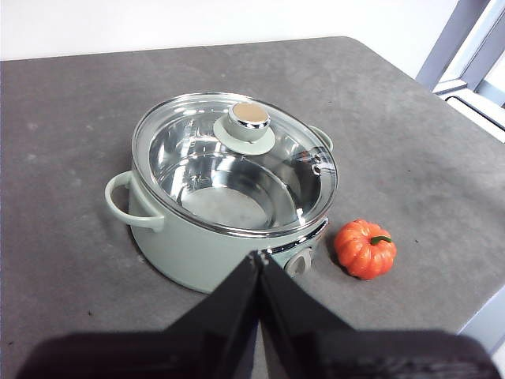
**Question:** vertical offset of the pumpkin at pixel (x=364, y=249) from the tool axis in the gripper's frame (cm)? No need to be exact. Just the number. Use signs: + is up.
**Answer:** -17

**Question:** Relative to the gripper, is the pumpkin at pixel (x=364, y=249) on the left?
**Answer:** no

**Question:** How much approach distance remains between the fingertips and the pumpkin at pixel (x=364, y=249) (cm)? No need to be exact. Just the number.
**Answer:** 30

